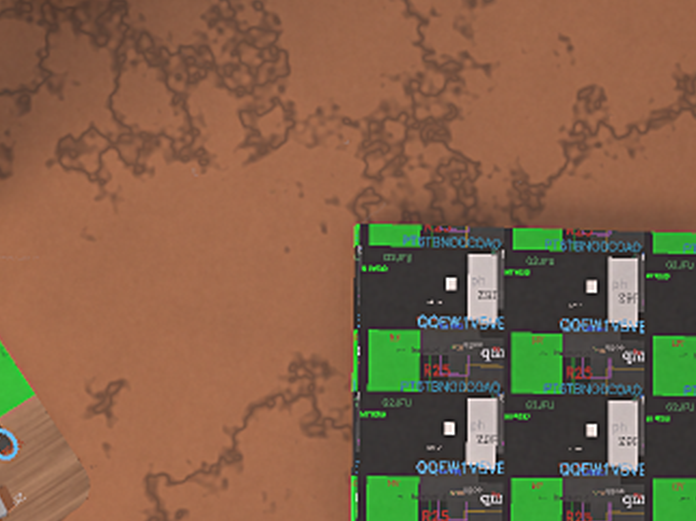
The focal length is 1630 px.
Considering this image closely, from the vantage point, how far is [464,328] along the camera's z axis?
70.0 centimetres

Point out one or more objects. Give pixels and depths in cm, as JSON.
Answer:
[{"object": "book", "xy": [529, 494], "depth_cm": 69.4}]

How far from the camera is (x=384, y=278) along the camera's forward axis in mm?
699

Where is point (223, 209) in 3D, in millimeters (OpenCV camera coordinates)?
(-54, -22, 704)

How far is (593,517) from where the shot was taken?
2.282 ft

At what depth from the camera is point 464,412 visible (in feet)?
2.281

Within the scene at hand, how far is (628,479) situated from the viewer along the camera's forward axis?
69.9cm

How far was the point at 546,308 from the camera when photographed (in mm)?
705

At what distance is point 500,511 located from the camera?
2.269 ft

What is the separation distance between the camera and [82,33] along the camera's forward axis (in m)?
0.707
